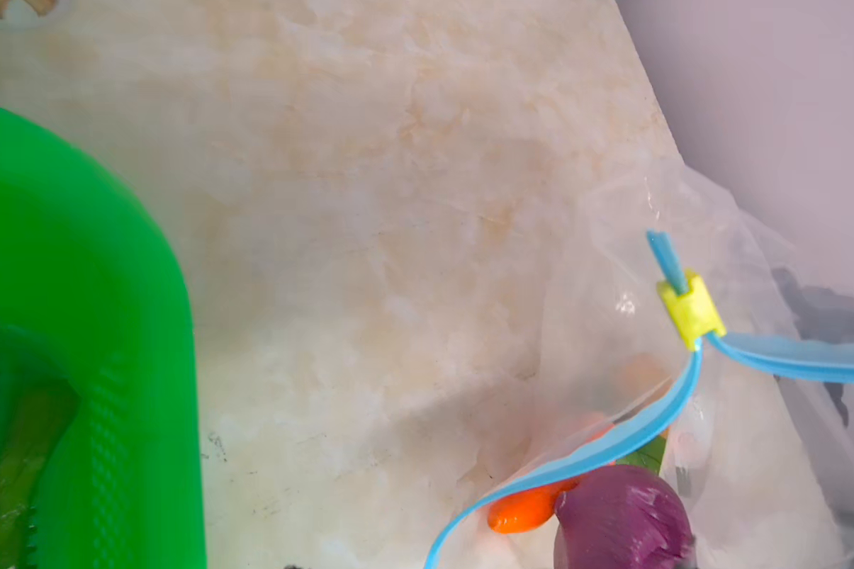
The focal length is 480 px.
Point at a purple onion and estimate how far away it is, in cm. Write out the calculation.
Location: (622, 542)
Edges: (554, 549), (691, 553)
Size in the image = √((691 - 554)² + (553 - 549)²) = 137 px
Physical size ≈ 6.2 cm
Depth = focal length × physical size / size in the image = 480 × 6.2 / 137 = 21.7 cm
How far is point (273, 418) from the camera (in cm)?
24.8
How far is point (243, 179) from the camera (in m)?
0.273
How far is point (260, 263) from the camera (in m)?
0.266
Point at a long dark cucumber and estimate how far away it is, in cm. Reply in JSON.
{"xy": [46, 409], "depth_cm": 18.8}
